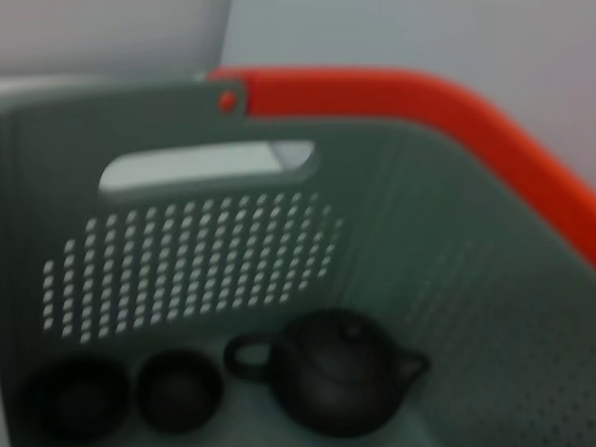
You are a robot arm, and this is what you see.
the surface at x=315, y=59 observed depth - 61.1 centimetres
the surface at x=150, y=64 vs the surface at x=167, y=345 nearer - the surface at x=167, y=345
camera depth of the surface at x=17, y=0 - 54.7 centimetres
